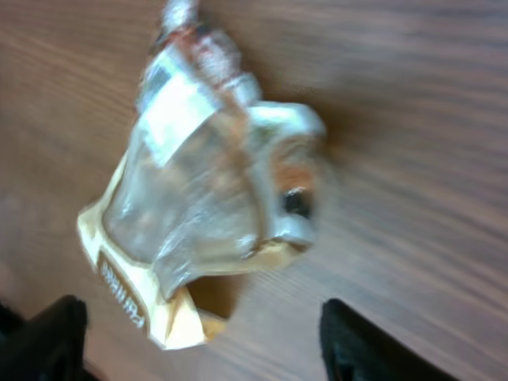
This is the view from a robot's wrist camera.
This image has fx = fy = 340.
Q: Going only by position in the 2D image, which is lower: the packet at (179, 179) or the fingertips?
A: the fingertips
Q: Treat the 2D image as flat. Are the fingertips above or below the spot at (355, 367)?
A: above
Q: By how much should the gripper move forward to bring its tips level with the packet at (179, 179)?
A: 90 millimetres
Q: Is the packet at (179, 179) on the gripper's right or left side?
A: left
